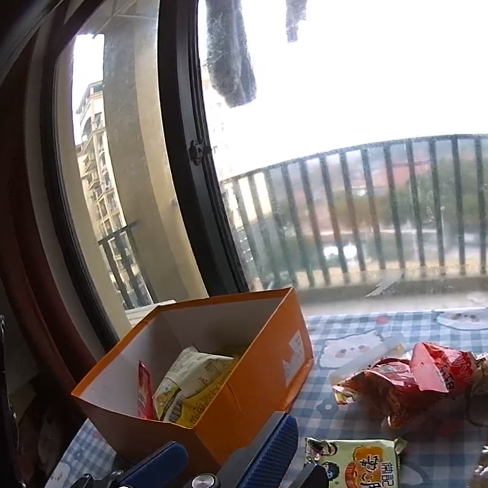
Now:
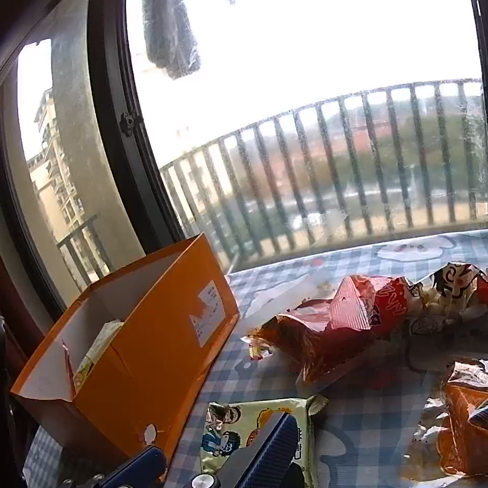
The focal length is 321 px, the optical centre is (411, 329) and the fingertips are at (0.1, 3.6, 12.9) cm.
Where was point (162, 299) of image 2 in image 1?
[264, 346]
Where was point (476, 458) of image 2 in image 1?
out of view
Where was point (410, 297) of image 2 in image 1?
[475, 368]
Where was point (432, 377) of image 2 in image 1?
[487, 430]
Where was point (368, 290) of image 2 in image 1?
[443, 360]
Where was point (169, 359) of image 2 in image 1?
[266, 397]
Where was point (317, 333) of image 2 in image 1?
[402, 390]
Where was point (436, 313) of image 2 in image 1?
out of view
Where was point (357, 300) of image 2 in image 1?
[434, 367]
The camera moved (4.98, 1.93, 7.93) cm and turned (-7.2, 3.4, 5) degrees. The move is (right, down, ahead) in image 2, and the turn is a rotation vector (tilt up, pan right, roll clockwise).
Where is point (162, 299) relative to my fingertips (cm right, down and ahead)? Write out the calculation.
Same point in image 1: (264, 346)
Lens distortion: too large to triangulate
Depth by eye ≈ 21.7 cm
Right of the camera ≈ -21.7 cm
Down from the camera ≈ -2.6 cm
From the fingertips = (right, down, depth) − fingertips = (-21.7, -2.6, 21.7) − (0.1, 3.6, 12.9) = (-21.8, -6.2, 8.8) cm
Is that point where the fingertips would close? no
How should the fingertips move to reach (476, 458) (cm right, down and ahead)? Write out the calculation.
Same point in image 1: out of view, so can't triangulate
Depth by eye ≈ 17.3 cm
Right of the camera ≈ 3.8 cm
Down from the camera ≈ 7.5 cm
From the fingertips = (right, down, depth) − fingertips = (3.8, 7.5, 17.3) − (0.1, 3.6, 12.9) = (3.7, 3.9, 4.4) cm
Is that point where the fingertips would close? no
